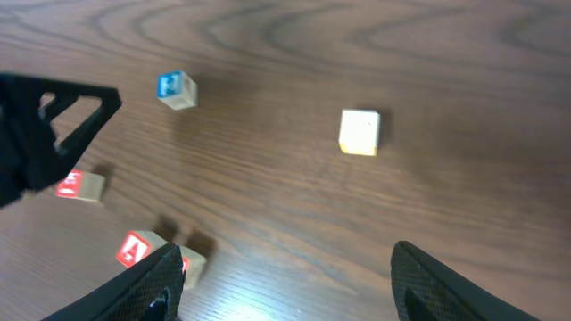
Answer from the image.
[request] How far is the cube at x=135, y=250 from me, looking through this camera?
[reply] 27.2 centimeters
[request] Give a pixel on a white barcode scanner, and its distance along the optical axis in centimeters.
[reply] not visible
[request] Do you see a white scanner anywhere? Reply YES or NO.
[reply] NO
